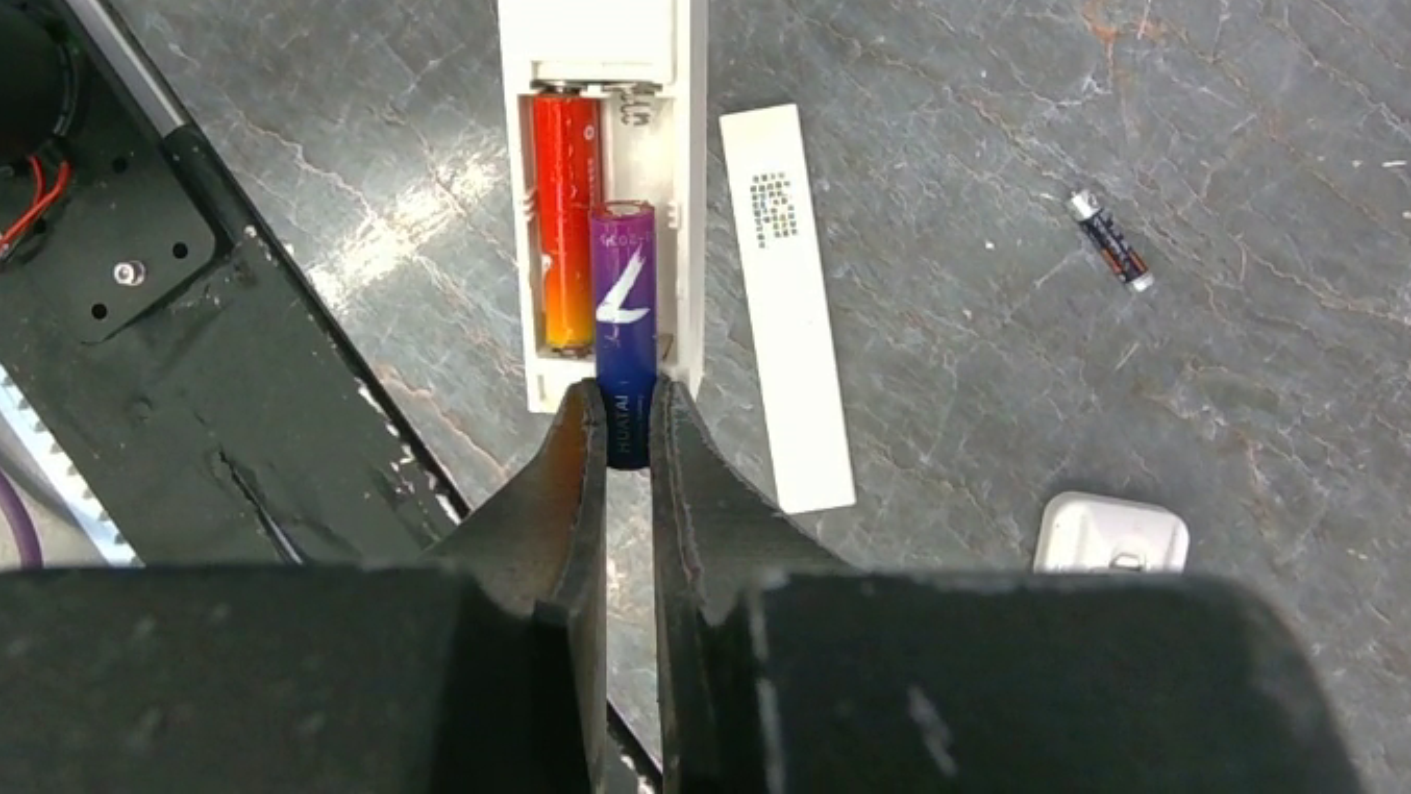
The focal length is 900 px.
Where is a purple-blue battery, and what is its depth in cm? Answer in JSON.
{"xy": [624, 221], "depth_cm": 13.5}
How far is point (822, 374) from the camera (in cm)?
33.6
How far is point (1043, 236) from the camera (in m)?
0.331
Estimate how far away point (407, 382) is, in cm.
34.7
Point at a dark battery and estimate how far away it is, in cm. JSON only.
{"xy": [1097, 221], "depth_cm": 32.3}
